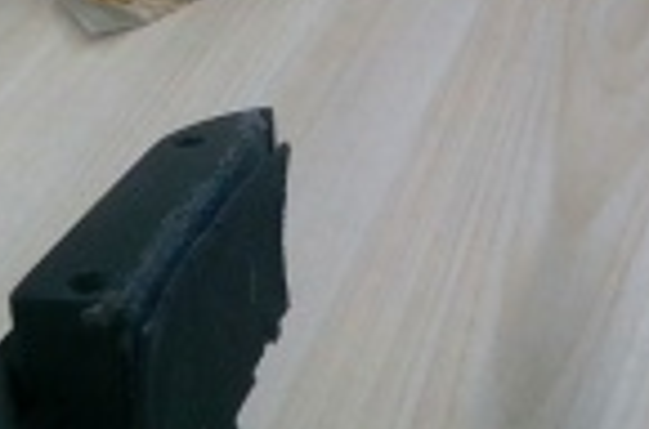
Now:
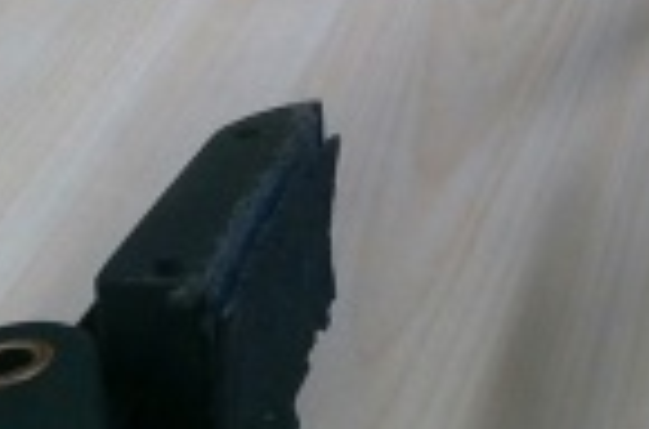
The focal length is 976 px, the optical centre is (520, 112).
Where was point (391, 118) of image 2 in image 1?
[526, 153]
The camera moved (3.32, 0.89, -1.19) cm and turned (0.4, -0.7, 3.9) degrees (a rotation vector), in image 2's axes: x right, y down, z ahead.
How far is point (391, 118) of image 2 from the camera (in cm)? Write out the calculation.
In image 1: (526, 153)
Lens distortion: small
Without the rotation = (526, 153) rotated by (-0.4, 0.7, -3.9) degrees = (541, 159)
Disparity in x = 541 − 391 = 150 px
Pixels from centre = 541 − 520 = 21 px
Depth = (focal length × move right − pixels from centre × move ahead) / disparity = (976 × 3.32 − 21 × (-1.19)) / 150 = (3240.32 − (-24.99)) / 150 = 3265.31 / 150 = 21.8 cm
